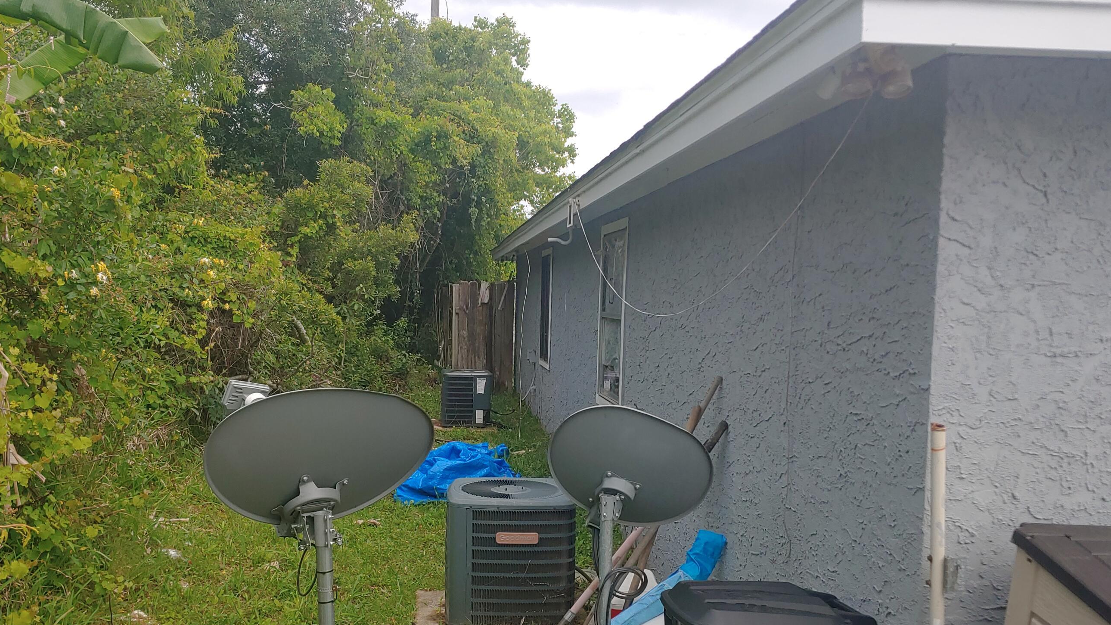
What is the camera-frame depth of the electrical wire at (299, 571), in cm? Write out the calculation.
Edge pixels: (305, 547), (305, 596)
Actual size across the view ~ 16.1 cm
Apparent size = 596 - 547 = 49 px
Focal length ~ 930 px
Depth = focal length * actual size / apparent size = 930 * 16.1 / 49 = 305.6 cm
